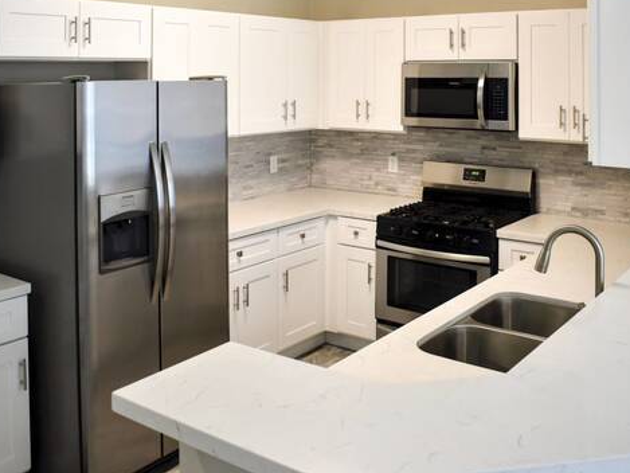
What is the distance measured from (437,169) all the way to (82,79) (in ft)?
8.13

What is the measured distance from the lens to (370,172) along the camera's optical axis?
17.1ft

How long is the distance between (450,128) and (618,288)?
2.32m

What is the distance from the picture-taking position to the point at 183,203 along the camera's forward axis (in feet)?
11.0

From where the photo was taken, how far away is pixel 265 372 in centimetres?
155

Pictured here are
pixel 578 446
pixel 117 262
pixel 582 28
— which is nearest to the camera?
pixel 578 446

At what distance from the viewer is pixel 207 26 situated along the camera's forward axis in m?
4.06

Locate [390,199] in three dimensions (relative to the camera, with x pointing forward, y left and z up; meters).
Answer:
(4.96, -0.48, 0.23)

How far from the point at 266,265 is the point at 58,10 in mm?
1697

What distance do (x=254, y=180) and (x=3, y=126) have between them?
6.63ft

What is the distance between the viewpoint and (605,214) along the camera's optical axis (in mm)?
4290

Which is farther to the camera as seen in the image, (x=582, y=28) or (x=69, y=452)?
(x=582, y=28)

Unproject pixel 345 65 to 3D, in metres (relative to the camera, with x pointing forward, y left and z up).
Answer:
(4.80, -0.19, 1.05)

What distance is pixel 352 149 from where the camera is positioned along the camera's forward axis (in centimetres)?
528

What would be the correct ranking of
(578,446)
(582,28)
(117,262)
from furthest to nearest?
(582,28) > (117,262) > (578,446)

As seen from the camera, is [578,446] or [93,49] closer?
[578,446]

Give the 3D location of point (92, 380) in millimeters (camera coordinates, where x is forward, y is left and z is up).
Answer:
(3071, 880, -570)

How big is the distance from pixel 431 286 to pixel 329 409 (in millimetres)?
2899

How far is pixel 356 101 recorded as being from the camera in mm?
4776

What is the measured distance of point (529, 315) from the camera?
111 inches

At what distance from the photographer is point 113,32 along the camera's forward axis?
3.55 m

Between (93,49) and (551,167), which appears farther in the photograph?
(551,167)

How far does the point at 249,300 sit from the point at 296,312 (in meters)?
0.44
